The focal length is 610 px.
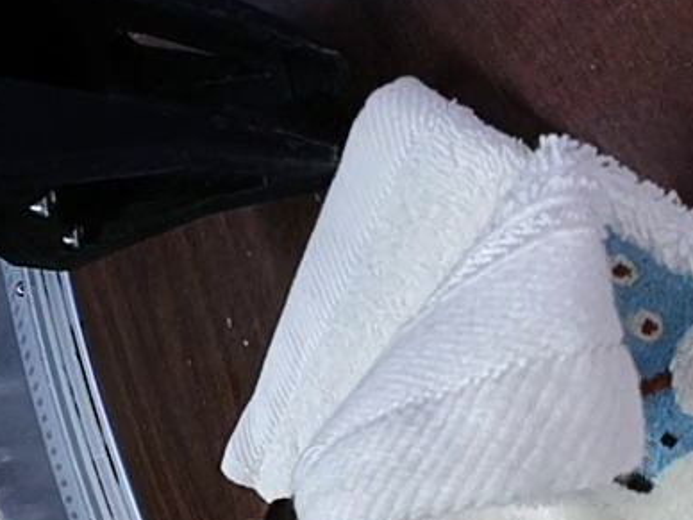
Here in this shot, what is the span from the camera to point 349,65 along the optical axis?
138 mm

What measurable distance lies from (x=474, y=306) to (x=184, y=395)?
0.163m

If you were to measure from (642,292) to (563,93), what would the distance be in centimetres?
4.2

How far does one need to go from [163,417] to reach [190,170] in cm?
14.9

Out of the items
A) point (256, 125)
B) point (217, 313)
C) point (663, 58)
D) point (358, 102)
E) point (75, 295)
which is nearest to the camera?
point (663, 58)

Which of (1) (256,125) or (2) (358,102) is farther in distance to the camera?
(2) (358,102)

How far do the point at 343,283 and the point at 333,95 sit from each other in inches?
1.72

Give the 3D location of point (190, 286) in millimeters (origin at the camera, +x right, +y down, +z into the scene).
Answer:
(-54, 10, 204)

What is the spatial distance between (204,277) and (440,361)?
0.133 m

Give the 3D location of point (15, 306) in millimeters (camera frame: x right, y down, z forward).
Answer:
(-228, 36, 376)

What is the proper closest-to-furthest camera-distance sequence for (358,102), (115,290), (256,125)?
(256,125) → (358,102) → (115,290)

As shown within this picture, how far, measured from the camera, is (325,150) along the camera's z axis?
0.122m

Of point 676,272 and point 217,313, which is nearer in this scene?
point 676,272

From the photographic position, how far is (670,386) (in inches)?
3.31

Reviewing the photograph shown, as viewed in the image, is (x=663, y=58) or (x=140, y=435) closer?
(x=663, y=58)

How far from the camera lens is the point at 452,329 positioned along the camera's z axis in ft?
0.258

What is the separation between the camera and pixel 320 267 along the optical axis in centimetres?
13.7

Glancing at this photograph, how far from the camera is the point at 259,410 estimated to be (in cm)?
16.0

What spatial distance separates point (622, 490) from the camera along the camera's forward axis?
9.4cm

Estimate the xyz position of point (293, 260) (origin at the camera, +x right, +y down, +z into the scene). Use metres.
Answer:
(-0.014, 0.000, 0.162)

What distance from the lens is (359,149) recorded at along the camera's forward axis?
4.75 inches

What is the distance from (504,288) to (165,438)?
19.6 cm

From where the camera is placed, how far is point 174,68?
145 millimetres
